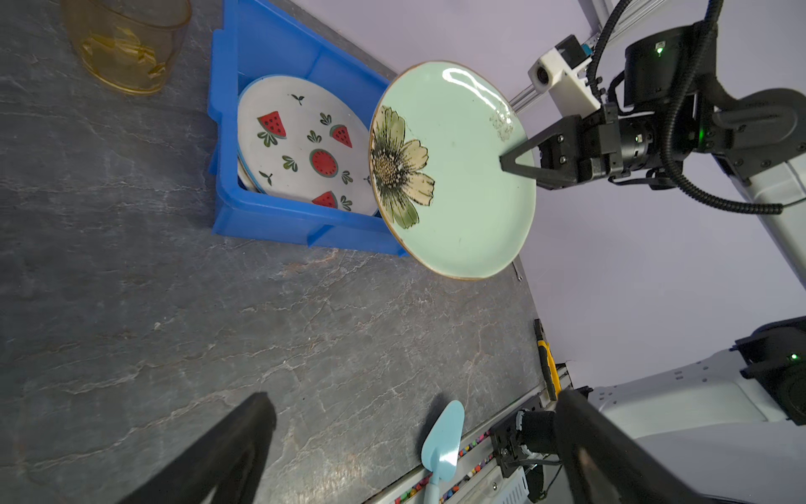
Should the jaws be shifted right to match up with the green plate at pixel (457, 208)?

Yes.

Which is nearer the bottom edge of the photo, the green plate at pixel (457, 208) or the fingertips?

The fingertips.

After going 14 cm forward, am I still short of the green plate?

Yes.

